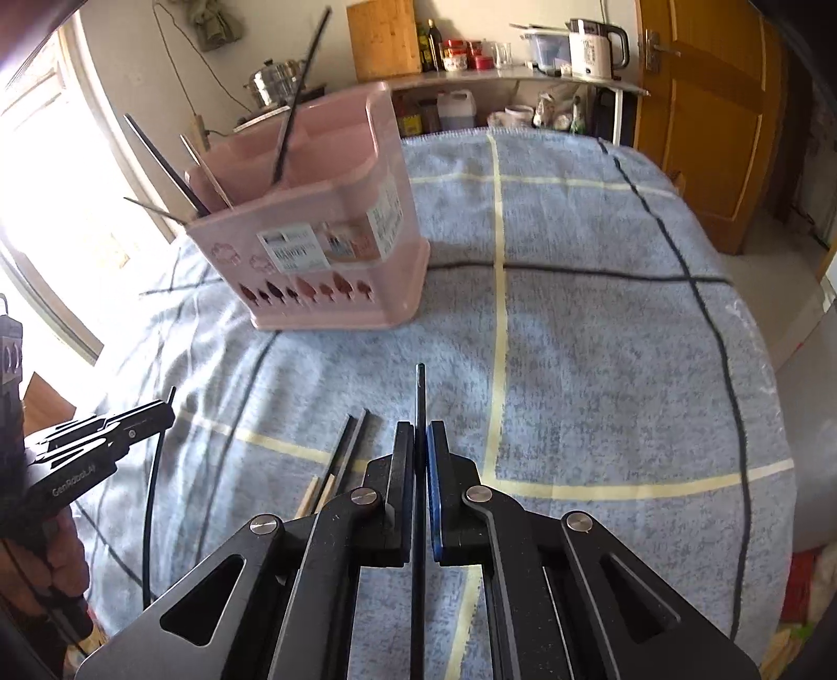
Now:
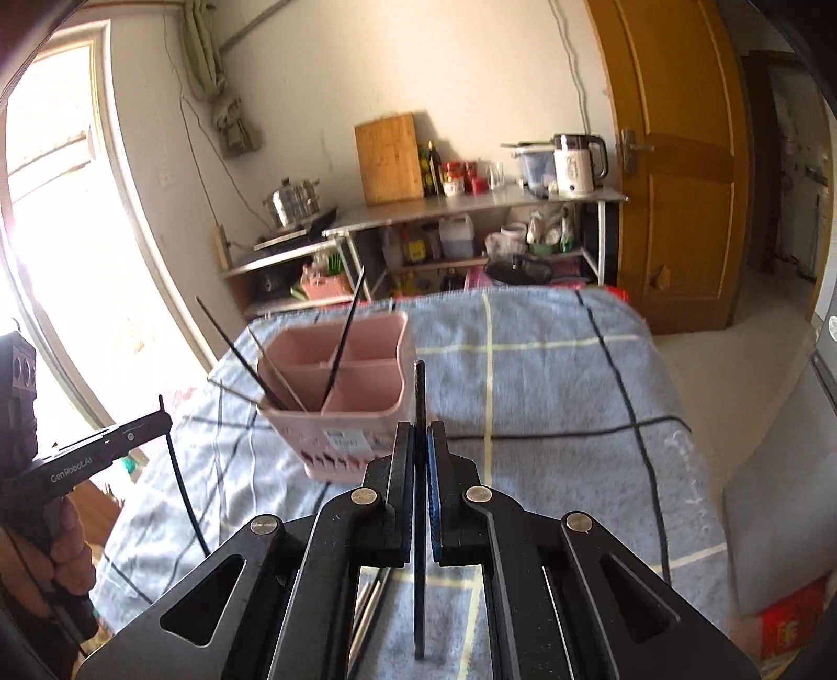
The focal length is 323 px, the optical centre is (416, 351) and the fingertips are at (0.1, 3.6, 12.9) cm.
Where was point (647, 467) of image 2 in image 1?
[713, 331]
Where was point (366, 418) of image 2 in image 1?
[315, 193]
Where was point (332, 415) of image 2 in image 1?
[269, 200]
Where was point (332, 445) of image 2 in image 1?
[273, 262]
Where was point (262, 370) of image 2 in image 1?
[195, 183]
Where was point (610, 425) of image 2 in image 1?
[659, 272]
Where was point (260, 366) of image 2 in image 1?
[193, 179]
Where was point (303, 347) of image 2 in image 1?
[248, 144]
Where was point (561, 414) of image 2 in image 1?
[596, 248]
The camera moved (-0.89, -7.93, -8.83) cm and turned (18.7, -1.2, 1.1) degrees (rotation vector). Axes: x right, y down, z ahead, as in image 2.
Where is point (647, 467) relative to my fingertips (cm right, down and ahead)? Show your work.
Match in image 1: (713, 331)
Lens distortion: too large to triangulate
Depth by eye: about 23.4 cm
Right of the camera: about 22.1 cm
Down from the camera: about 11.1 cm
Offset = (right, down, depth) - fingertips = (22.1, 11.1, 23.4) - (0.1, 3.6, 12.9) = (22.0, 7.5, 10.5) cm
Is that point where the fingertips would close? no
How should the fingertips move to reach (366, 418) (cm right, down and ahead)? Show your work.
Match in image 1: (315, 193)
Lens distortion: too large to triangulate
Depth by eye: about 24.5 cm
Right of the camera: about -3.9 cm
Down from the camera: about 5.2 cm
Offset = (right, down, depth) - fingertips = (-3.9, 5.2, 24.5) - (0.1, 3.6, 12.9) = (-4.0, 1.6, 11.6) cm
Is that point where the fingertips would close? no
